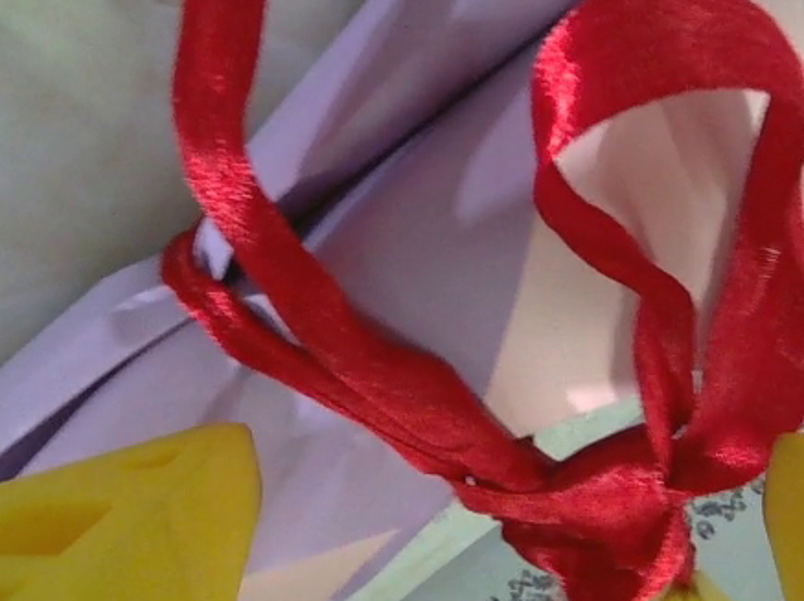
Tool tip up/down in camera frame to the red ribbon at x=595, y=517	down
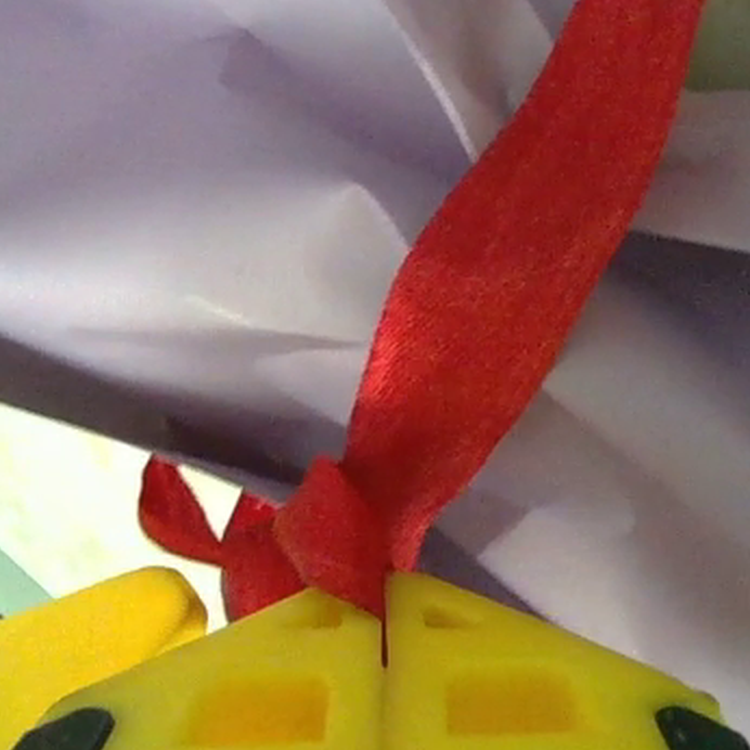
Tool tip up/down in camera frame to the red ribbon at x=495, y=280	up
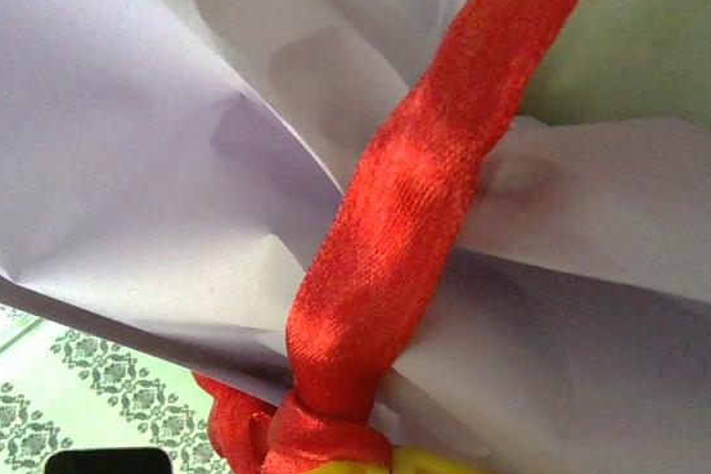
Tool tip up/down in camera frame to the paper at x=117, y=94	up
